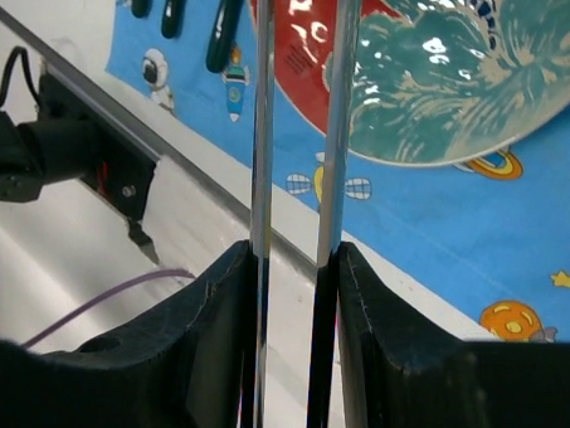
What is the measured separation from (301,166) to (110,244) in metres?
0.32

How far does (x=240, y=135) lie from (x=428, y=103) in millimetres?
163

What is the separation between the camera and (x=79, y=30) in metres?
0.49

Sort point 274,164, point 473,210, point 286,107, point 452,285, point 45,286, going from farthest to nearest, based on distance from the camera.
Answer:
point 45,286
point 274,164
point 286,107
point 452,285
point 473,210

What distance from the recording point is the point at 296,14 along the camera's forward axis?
0.30 m

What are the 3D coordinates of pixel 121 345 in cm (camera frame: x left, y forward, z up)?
(2.4, 7.5, -1.9)

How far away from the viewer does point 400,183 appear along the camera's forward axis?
0.30 metres

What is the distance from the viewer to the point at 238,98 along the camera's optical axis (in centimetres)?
37.4

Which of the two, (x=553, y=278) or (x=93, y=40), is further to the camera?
(x=93, y=40)

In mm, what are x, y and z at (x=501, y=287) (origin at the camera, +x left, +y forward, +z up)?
(-125, 281, -43)

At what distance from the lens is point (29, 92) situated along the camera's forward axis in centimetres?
57.5

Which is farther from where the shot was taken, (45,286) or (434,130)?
(45,286)

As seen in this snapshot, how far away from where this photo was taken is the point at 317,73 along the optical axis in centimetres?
30.3

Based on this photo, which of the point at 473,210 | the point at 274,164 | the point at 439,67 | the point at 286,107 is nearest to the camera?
the point at 439,67

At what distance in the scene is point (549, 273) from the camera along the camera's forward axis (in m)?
0.26

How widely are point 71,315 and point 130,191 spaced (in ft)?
0.56

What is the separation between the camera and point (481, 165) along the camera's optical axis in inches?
10.54

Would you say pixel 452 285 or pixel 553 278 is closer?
pixel 553 278

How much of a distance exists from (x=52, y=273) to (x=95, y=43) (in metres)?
0.36

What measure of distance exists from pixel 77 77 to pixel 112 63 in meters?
0.07

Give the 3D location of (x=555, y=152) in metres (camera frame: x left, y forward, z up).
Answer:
(-0.137, 0.241, 0.031)

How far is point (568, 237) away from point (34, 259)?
2.308 ft

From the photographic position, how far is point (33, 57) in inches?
21.62
